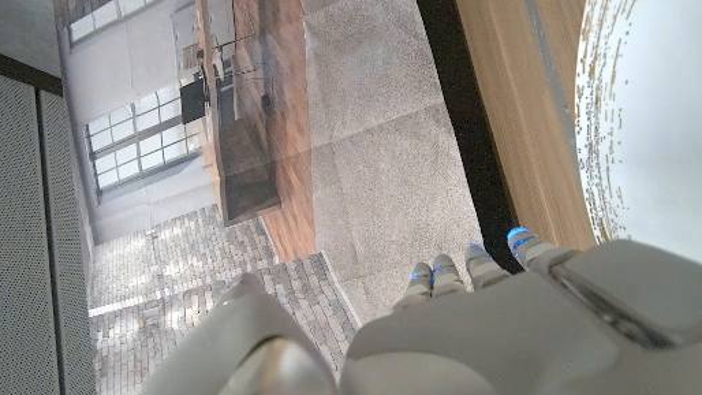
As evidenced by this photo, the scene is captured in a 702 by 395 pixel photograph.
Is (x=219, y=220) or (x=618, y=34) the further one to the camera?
(x=219, y=220)

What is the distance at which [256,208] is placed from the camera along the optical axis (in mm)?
549

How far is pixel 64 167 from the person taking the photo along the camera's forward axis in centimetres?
125.4

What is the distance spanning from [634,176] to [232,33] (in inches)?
25.93

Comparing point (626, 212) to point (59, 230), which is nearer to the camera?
point (626, 212)

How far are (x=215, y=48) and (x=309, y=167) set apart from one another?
0.309 metres

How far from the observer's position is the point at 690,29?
119mm

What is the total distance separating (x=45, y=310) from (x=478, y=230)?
143.4 centimetres

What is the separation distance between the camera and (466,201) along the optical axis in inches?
17.37

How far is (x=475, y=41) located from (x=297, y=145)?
0.321 m

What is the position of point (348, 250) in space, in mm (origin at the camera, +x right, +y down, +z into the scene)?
(-2, 80, 486)

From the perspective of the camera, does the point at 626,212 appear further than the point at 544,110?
No

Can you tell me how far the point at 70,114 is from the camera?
28.50 inches

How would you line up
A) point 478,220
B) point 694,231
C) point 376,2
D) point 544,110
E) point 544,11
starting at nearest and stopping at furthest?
point 694,231
point 544,11
point 544,110
point 478,220
point 376,2

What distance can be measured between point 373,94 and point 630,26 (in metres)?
0.387

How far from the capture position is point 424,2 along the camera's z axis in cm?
54.1

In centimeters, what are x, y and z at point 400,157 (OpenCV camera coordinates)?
(8.1, -5.7, 48.4)

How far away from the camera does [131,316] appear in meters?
0.601

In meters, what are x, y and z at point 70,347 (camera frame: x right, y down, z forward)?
(-0.991, 0.493, 1.099)

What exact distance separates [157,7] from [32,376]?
45.36 inches

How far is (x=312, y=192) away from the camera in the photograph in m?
0.521

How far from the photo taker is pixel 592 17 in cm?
16.2

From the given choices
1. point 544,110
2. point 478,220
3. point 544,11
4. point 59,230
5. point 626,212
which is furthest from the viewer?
point 59,230
